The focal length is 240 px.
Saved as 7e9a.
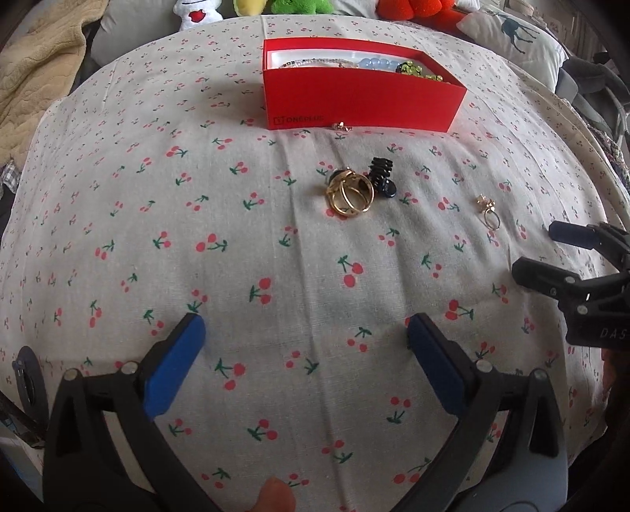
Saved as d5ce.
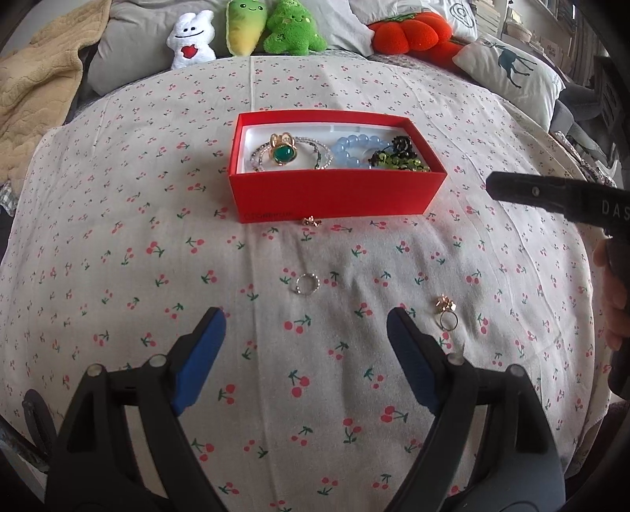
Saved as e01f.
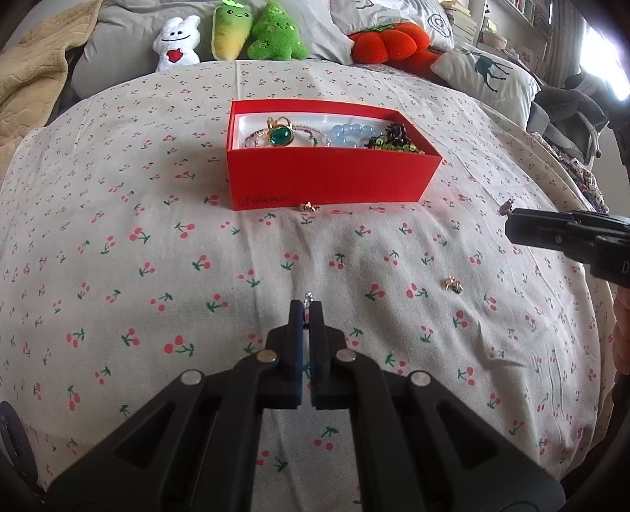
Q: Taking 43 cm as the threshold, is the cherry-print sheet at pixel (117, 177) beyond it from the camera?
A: no
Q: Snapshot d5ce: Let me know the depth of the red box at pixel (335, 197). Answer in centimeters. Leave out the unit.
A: 18.8
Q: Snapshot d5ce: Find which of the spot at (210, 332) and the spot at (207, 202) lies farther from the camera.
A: spot at (207, 202)
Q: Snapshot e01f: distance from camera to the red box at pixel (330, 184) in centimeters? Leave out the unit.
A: 18.4
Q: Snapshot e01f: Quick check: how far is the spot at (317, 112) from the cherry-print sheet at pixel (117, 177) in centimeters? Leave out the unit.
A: 21.8
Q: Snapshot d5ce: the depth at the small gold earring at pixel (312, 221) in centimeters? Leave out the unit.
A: 20.4
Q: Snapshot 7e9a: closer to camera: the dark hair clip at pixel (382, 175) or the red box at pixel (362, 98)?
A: dark hair clip
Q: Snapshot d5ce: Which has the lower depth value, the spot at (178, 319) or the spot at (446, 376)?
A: spot at (446, 376)
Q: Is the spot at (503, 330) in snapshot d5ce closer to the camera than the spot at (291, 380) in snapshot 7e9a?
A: no
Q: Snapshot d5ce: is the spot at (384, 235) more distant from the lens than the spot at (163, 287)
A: yes
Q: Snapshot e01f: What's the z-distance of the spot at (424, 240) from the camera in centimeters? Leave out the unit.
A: 18.1
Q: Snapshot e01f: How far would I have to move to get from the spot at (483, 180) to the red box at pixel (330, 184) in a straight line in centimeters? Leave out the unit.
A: 24.9
